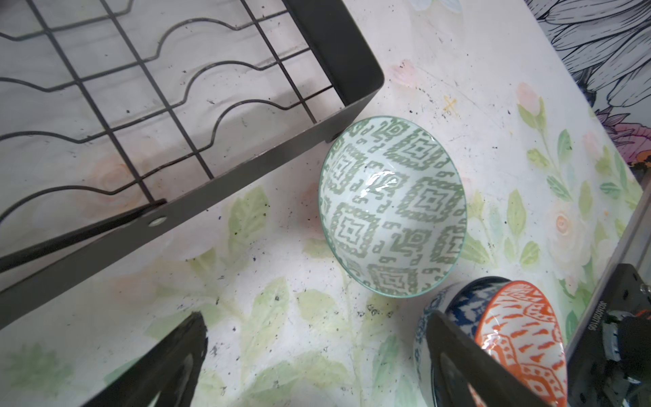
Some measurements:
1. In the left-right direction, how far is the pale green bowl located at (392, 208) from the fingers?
right: 7 cm
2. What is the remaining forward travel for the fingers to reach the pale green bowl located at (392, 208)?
12 cm
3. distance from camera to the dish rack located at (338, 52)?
17 cm
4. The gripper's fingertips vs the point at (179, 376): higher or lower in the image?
higher
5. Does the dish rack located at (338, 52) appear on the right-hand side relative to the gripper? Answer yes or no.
yes
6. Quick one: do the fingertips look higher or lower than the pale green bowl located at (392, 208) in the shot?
lower
